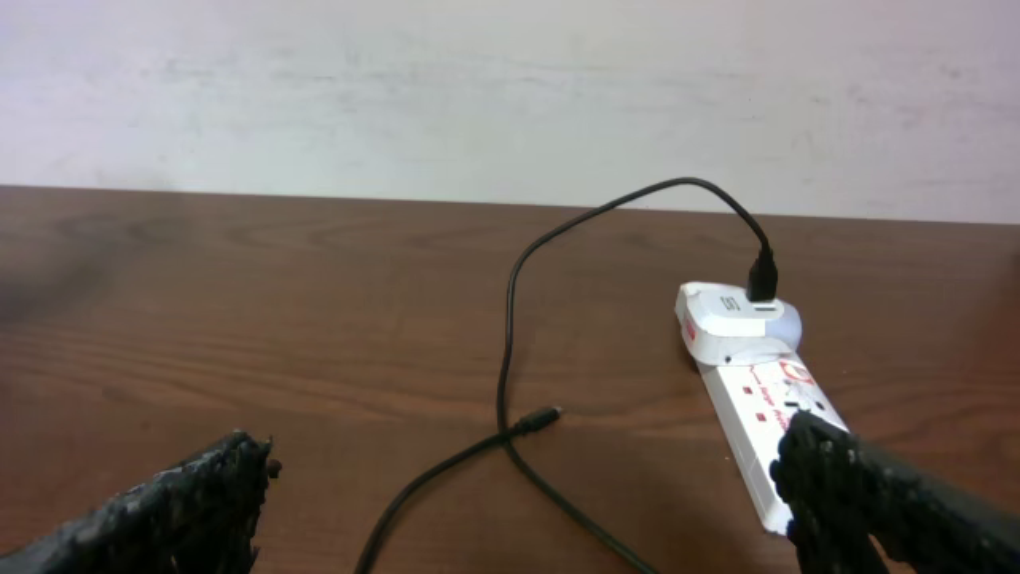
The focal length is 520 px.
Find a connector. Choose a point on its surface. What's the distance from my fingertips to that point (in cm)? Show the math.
Where the fingertips would meet: at (504, 474), depth ≈ 9.5 cm
Connector: at (762, 278), depth ≈ 32.8 cm
Ahead = object depth - fingertip depth = 32.8 - 9.5 = 23.3 cm
Right of the fingertips ≈ 16.4 cm
Down from the fingertips ≈ -3.9 cm
Distance = √(ahead² + right² + down²) = √(23.3² + 16.4² + (-3.9)²) = 28.8 cm
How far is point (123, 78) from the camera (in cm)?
56.4
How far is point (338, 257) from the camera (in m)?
0.494
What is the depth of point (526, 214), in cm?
58.1
